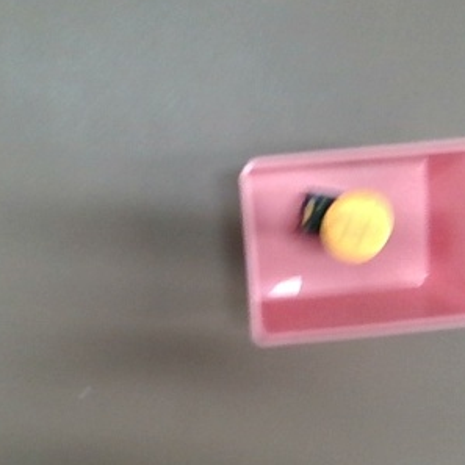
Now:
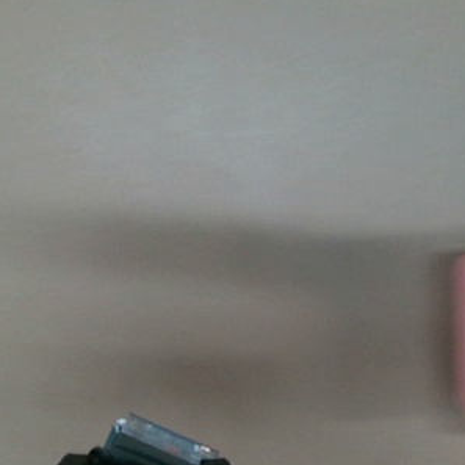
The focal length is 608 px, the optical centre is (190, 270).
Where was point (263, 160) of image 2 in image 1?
[79, 90]
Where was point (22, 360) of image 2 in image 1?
out of view
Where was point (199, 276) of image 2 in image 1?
[29, 194]
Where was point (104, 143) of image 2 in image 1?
out of view
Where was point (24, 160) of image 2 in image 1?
out of view
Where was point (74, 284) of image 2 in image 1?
out of view
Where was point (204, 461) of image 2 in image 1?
on the gripper
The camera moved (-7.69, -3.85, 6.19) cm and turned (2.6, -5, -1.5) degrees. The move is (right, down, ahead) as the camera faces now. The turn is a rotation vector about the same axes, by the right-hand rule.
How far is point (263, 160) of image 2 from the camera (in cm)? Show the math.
Match in image 1: (79, 90)
Lens distortion: small
Corrected for the turn = (79, 90) rotated by (-2.6, 5, 1.5) degrees = (138, 119)
Shift in x = 138 - 263 = -125 px
Pixels from centre = 138 - 190 = -52 px
Depth = (focal length · move right - pixels from centre · move ahead) / shift = (608 · (-7.69) - (-52) · 6.19) / (-125) = (-4675.52 - (-321.88)) / (-125) = -4353.64 / (-125) = 34.8 cm
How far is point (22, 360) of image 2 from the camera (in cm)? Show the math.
Match in image 1: out of view, so can't triangulate
Depth ≈ 37.3 cm
